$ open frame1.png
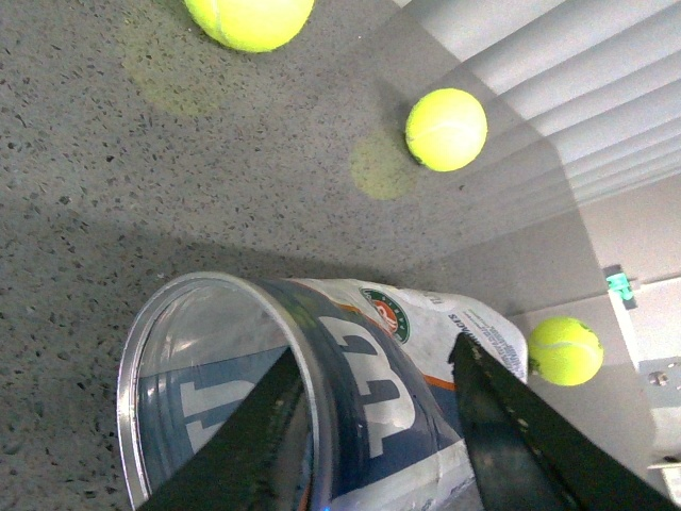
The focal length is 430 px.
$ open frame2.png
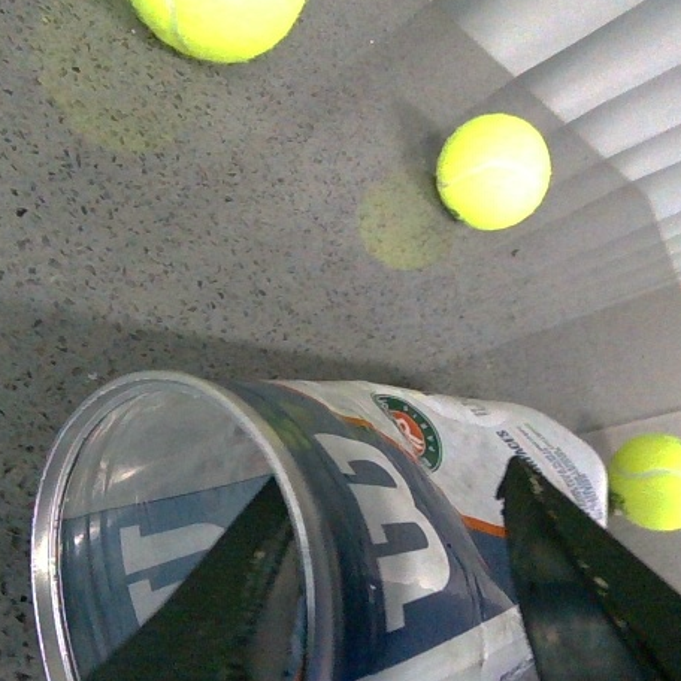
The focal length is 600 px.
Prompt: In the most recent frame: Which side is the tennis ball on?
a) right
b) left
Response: a)

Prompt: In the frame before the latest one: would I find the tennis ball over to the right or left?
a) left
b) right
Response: b)

